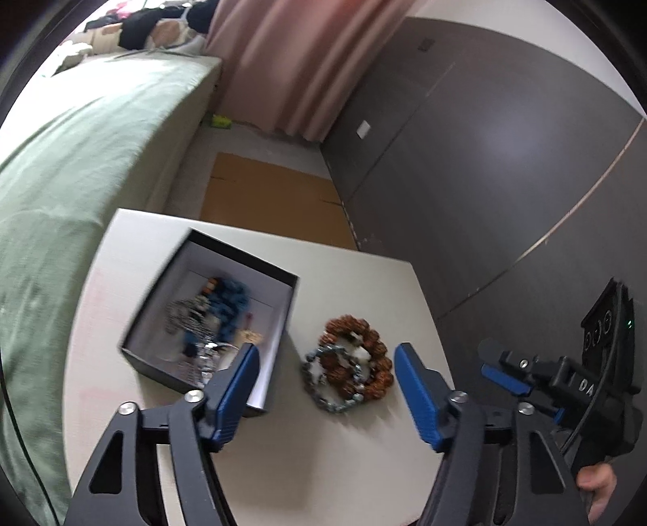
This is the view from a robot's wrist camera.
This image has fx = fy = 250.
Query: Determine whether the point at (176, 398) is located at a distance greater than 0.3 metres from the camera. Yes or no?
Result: no
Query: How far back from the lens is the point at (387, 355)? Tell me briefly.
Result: 0.277 metres, roughly.
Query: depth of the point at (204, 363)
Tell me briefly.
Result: The point at (204, 363) sits about 0.171 metres away.
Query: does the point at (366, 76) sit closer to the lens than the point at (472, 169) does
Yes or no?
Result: no
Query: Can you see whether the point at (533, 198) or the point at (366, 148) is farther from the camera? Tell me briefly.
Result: It would be the point at (366, 148).
